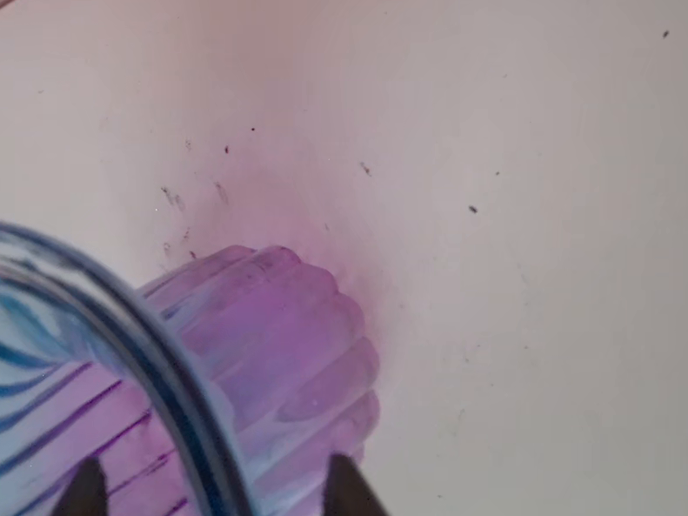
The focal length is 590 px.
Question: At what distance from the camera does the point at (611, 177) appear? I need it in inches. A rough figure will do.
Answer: Approximately 11 inches.

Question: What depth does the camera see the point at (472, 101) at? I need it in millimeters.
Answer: It's roughly 288 millimeters from the lens.

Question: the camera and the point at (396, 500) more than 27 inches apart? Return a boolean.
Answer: false

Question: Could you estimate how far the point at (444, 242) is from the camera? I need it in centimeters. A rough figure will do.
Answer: Maybe 29 centimeters.

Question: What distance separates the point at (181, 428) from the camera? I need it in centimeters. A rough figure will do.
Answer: It's about 7 centimeters away.

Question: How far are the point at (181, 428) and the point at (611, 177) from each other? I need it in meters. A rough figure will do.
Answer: I'd say 0.25 meters.

